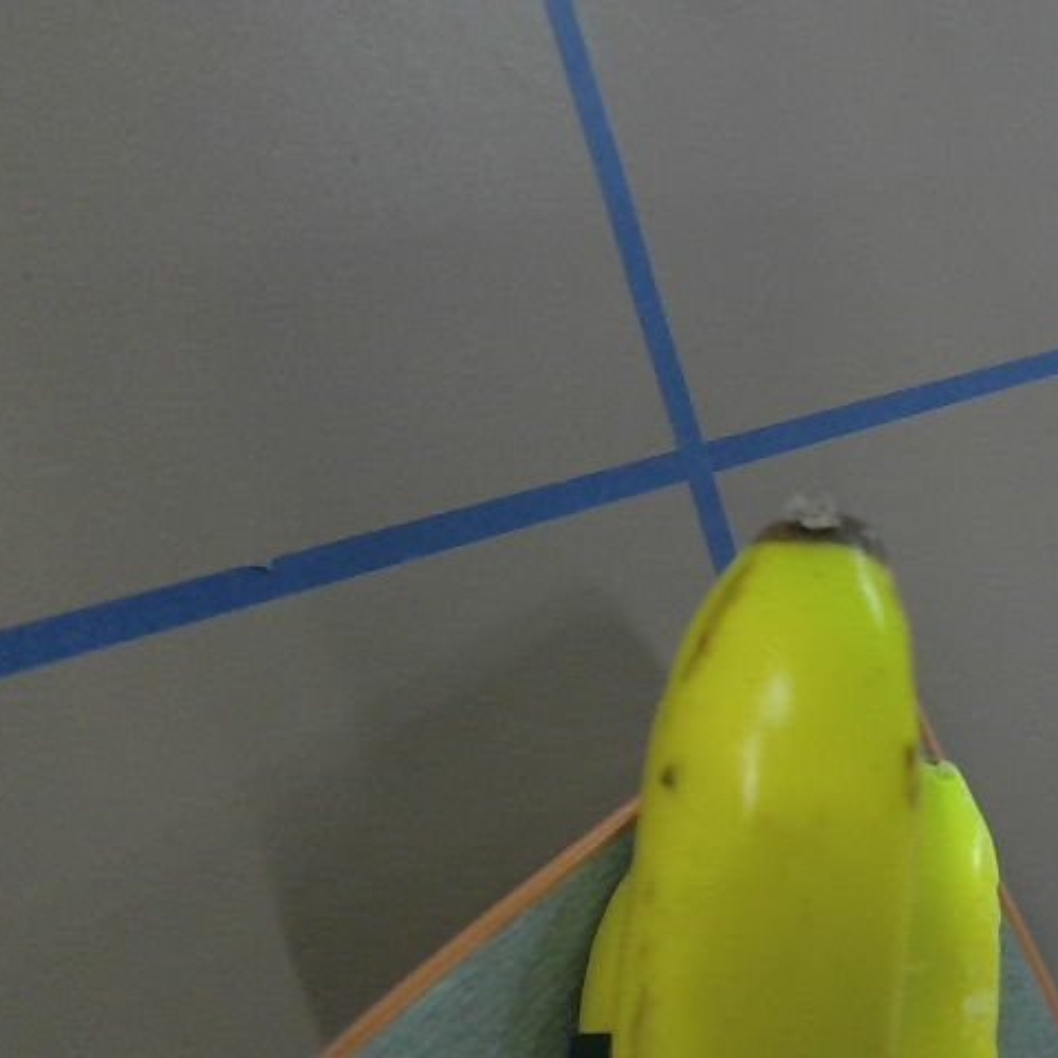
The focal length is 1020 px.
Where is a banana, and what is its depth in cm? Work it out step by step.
Pixel: (754, 926)
Opposite edges: (644, 776), (915, 805)
Size in pixels = sqrt((915 - 644)^2 + (805 - 776)^2) = 273 px
True size ≈ 3.8 cm
Depth = focal length * true size / size in pixels = 1020 * 3.8 / 273 = 14.2 cm
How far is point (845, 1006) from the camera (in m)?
0.134
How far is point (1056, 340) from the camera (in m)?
0.417
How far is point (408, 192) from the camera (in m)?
0.280
